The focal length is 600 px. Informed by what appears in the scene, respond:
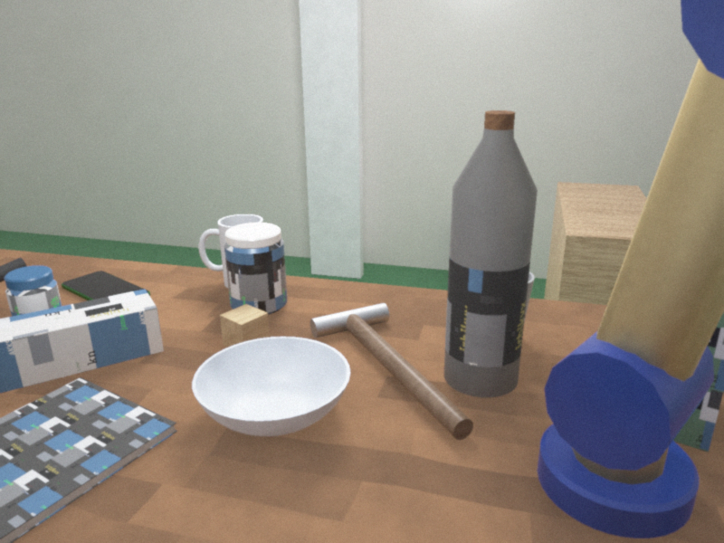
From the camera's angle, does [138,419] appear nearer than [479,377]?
Yes

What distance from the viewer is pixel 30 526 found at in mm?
508

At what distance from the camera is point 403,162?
282.1 cm

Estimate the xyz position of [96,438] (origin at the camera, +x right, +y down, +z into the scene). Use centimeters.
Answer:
(-26.7, 16.8, 60.3)

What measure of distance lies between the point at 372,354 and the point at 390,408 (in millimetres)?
106

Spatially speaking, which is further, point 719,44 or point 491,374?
point 491,374

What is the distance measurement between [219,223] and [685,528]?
727 millimetres

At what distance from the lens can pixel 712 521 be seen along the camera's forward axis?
50.8cm

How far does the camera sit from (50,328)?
2.334 ft

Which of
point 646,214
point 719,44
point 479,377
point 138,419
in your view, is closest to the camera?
point 719,44

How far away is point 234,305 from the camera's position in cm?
88.3

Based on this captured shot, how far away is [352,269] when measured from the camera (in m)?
2.855

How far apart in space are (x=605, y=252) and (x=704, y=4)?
4.465ft

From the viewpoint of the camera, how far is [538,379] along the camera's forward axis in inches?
28.19

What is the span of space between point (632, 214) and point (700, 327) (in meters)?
1.400

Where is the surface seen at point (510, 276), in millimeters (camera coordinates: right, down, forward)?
(156, 5, 629)

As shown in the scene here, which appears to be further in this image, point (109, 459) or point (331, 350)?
point (331, 350)

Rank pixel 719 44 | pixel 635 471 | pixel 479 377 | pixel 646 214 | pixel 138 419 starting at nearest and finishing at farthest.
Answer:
pixel 719 44 → pixel 646 214 → pixel 635 471 → pixel 138 419 → pixel 479 377

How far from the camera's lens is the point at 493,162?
23.62 inches

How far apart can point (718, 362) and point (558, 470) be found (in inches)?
7.38

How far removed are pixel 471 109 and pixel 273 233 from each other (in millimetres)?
2009

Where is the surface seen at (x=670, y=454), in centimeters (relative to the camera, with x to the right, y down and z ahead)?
(27.5, 16.4, 53.5)

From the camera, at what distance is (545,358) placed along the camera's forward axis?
76.1cm
